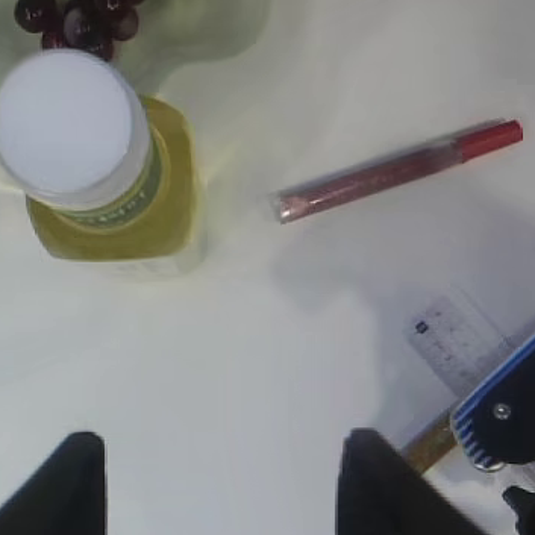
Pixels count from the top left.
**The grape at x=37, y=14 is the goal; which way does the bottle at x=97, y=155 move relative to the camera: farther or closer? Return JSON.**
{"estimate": "farther"}

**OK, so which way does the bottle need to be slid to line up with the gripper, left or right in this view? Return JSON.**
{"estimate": "right"}

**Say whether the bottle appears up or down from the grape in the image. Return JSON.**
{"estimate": "down"}

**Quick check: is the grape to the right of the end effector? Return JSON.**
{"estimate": false}

